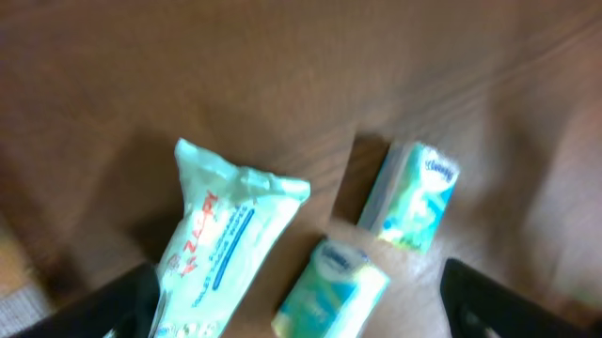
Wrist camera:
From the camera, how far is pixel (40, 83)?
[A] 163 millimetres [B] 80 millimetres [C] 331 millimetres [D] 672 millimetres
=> [A]
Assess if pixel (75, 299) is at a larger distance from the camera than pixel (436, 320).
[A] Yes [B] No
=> [B]
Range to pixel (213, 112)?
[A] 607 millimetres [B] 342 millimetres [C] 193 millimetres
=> [C]
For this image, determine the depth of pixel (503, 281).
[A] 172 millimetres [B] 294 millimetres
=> [B]
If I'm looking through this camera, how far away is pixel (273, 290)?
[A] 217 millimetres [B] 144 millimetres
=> [A]
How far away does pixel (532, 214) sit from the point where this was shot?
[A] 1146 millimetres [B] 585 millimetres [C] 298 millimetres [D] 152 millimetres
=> [C]
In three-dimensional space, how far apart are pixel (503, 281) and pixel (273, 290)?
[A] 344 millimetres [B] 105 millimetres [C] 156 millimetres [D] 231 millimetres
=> [D]
